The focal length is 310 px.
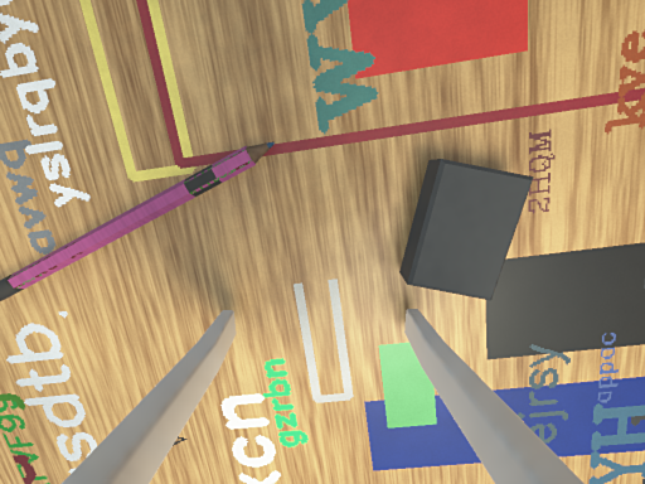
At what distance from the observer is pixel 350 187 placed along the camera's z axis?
12.1 centimetres

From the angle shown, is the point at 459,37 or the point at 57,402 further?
the point at 57,402

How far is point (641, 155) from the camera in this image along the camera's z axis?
0.114 m

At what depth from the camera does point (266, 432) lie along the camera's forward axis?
149 millimetres

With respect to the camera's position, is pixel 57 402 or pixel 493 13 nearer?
pixel 493 13

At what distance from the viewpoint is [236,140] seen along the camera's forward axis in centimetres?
11.8

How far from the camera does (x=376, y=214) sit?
0.402ft

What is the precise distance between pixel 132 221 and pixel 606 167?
180mm

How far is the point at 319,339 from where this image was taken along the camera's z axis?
136 mm

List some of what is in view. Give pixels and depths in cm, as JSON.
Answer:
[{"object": "pencil", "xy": [134, 218], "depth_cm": 12.0}, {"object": "block", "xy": [462, 227], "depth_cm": 10.6}]

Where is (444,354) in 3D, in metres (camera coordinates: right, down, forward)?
(0.038, 0.035, 0.096)

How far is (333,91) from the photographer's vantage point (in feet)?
0.371

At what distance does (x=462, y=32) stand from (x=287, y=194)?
84mm

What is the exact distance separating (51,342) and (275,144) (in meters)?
0.137

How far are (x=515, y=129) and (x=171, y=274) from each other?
147 mm

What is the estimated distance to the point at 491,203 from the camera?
4.08 inches

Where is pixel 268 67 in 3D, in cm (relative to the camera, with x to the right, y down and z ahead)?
(-1.9, -6.3, 11.2)
